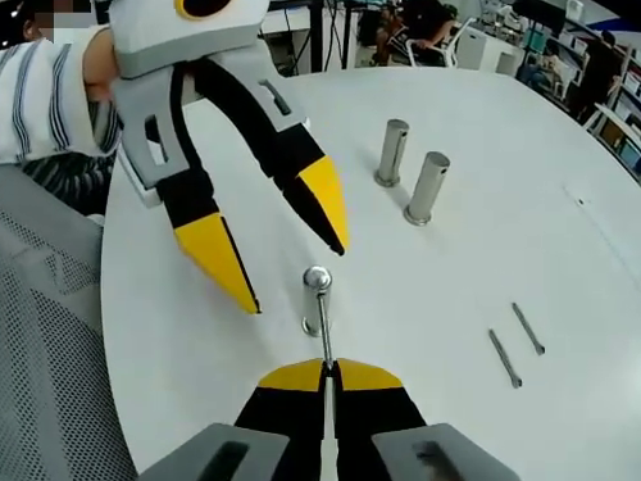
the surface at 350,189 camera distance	256 millimetres
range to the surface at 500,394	139 millimetres
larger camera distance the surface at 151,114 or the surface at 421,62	The surface at 421,62
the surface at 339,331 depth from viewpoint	173 millimetres
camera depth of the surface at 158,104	98 millimetres
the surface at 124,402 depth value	129 millimetres
